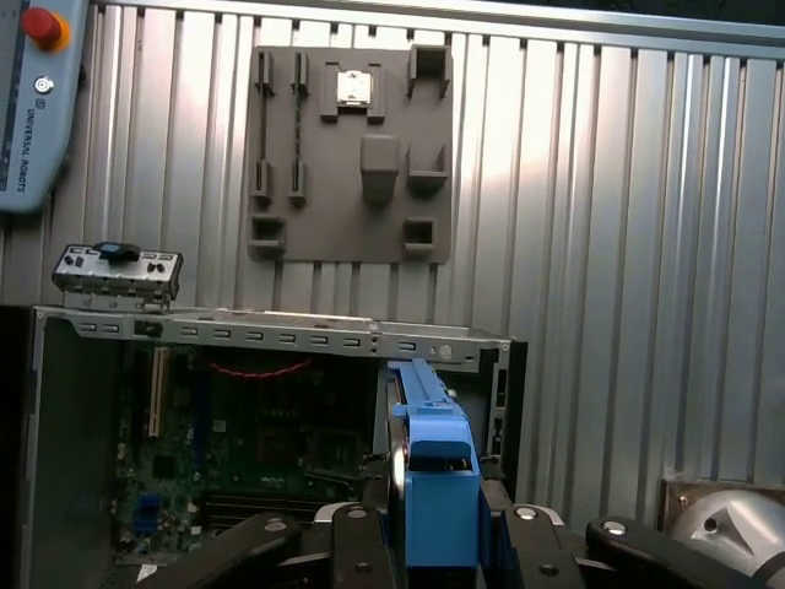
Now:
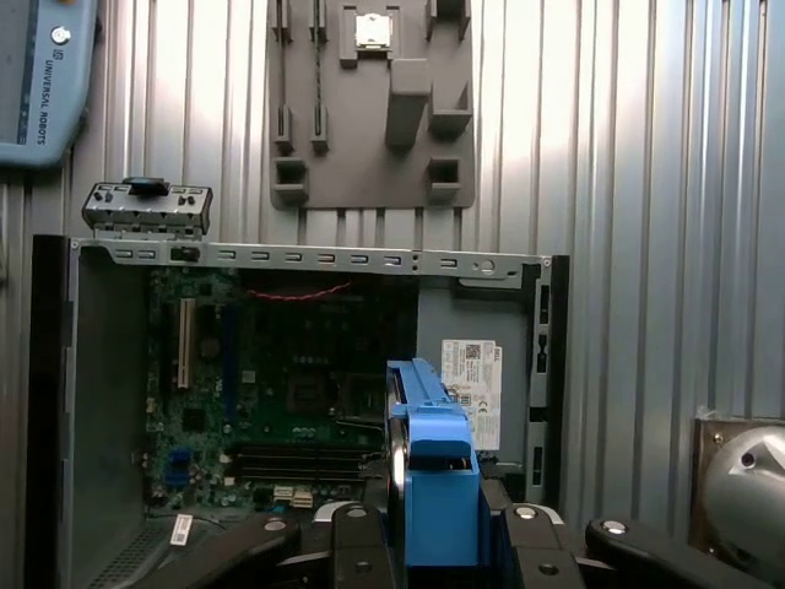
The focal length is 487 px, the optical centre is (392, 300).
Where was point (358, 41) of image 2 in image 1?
[339, 97]
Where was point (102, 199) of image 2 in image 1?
[73, 263]
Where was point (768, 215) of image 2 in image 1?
[741, 280]
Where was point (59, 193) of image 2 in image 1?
[39, 236]
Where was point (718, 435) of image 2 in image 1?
[683, 496]
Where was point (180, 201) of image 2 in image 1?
[150, 268]
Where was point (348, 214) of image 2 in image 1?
[324, 266]
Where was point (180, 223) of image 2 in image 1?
[149, 289]
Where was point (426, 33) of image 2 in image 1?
[407, 90]
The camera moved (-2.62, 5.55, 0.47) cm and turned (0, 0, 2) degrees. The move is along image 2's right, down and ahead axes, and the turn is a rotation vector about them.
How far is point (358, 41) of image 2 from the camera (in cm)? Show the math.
In image 1: (339, 97)
Lens distortion: small
Without the rotation = (339, 97) rotated by (0, 0, -2) degrees = (332, 99)
Parallax in y = 99 - 41 = 58 px
Pixels from centre = 99 - 300 = -201 px
Depth = (focal length * move down - pixels from centre * move ahead) / parallax = (487 * 5.55 - (-201) * 0.47) / 58 = (2702.85 - (-94.47)) / 58 = 2797.32 / 58 = 48.2 cm
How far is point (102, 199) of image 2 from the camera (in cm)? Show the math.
In image 1: (73, 263)
Lens distortion: small
Without the rotation = (73, 263) rotated by (0, 0, -2) degrees = (72, 274)
Parallax in y = 274 - 199 = 75 px
Pixels from centre = 274 - 300 = -26 px
Depth = (focal length * move down - pixels from centre * move ahead) / parallax = (487 * 5.55 - (-26) * 0.47) / 75 = (2702.85 - (-12.22)) / 75 = 2715.07 / 75 = 36.2 cm
